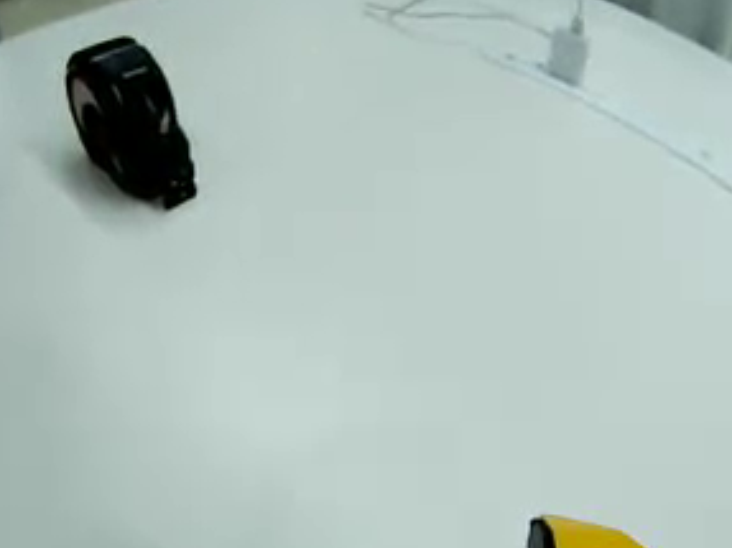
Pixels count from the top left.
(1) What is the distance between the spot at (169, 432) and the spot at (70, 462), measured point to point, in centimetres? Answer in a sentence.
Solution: The spot at (169, 432) and the spot at (70, 462) sit about 4.1 cm from each other.
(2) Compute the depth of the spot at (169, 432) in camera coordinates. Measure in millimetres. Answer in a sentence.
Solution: Relative to the camera, the spot at (169, 432) sits at a depth of 190 mm.
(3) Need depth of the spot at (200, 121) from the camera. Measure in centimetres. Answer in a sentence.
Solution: From the lens, the spot at (200, 121) is about 34.5 cm away.
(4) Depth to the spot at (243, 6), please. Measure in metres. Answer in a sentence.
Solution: The z-distance from the camera to the spot at (243, 6) is 0.536 m.
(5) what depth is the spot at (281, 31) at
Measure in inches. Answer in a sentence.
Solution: The spot at (281, 31) sits 18.5 in from the camera.
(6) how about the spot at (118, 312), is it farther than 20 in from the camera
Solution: no
